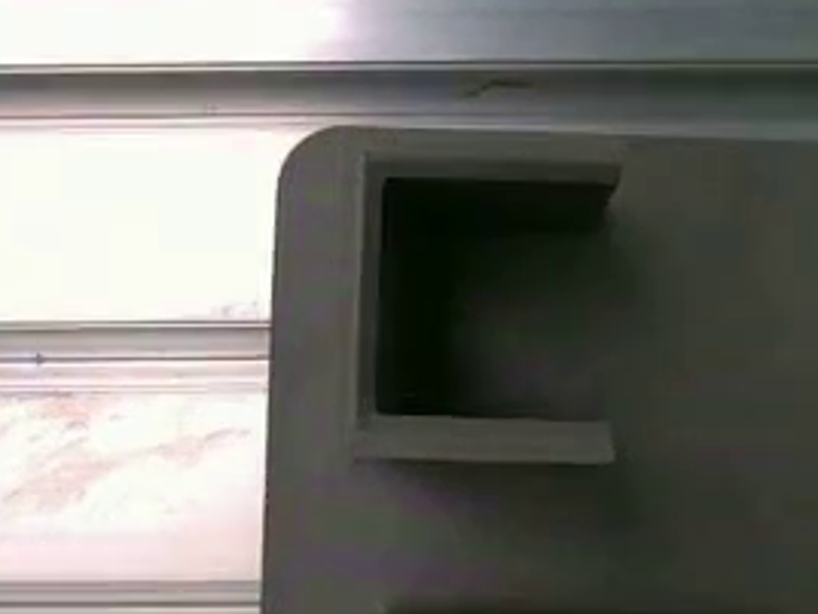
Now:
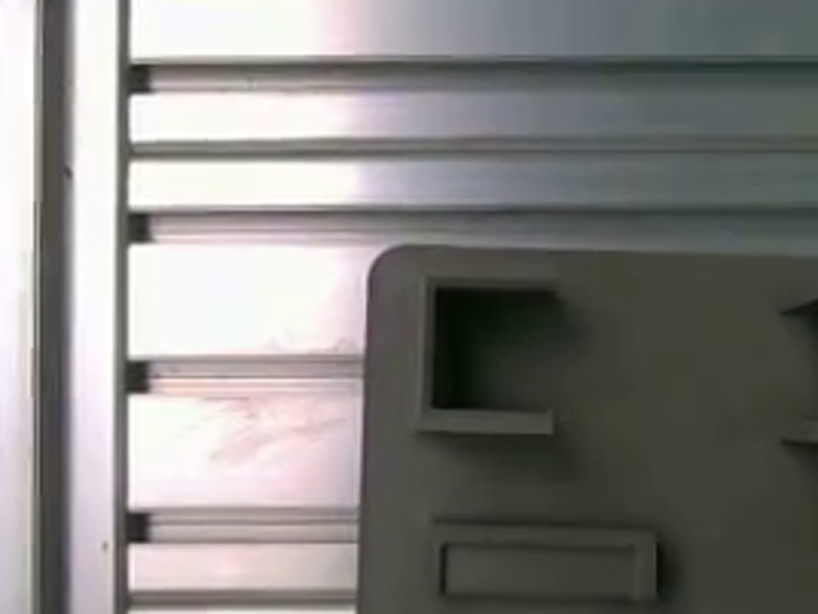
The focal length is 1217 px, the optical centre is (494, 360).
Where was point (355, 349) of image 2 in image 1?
[258, 311]
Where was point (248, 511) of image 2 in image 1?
[73, 589]
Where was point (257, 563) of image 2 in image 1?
out of view
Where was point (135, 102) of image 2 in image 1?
out of view
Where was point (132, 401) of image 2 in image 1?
out of view
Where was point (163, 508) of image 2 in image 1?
out of view
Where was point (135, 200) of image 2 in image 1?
out of view
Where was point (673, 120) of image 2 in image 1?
out of view
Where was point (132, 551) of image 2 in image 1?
out of view
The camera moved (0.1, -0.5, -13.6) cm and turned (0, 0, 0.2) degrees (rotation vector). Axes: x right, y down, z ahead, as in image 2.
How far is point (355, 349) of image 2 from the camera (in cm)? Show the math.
In image 1: (258, 311)
Lens distortion: small
Without the rotation = (258, 311) rotated by (0, 0, -0.2) degrees = (258, 312)
Disparity in x = 258 - 355 = -97 px
Pixels from centre = 258 - 494 = -236 px
Depth = (focal length * move right - pixels from centre * move ahead) / disparity = (1217 * 0.1 - (-236) * (-13.6)) / (-97) = (121.7 - 3209.6) / (-97) = -3087.9 / (-97) = 31.8 cm
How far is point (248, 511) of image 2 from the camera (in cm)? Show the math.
In image 1: (73, 589)
Lens distortion: small
Without the rotation = (73, 589) rotated by (0, 0, -0.2) degrees = (74, 590)
Disparity in x = 74 - 248 = -174 px
Pixels from centre = 74 - 494 = -420 px
Depth = (focal length * move right - pixels from centre * move ahead) / disparity = (1217 * 0.1 - (-420) * (-13.6)) / (-174) = (121.7 - 5712) / (-174) = -5590.3 / (-174) = 32.1 cm
